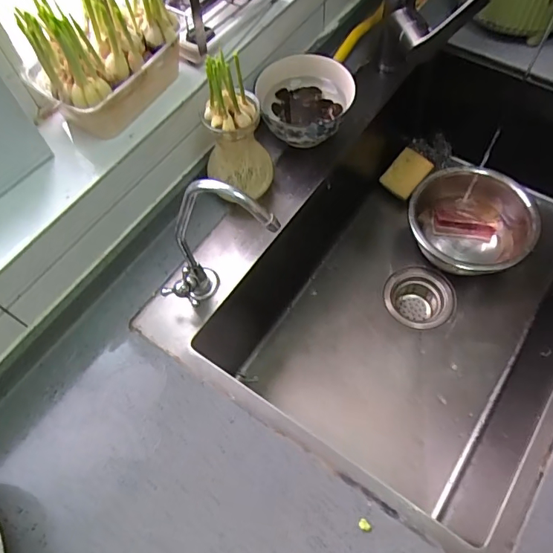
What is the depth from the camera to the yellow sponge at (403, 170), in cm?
84.0
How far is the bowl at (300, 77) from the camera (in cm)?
64.5
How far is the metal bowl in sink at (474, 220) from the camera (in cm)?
75.6
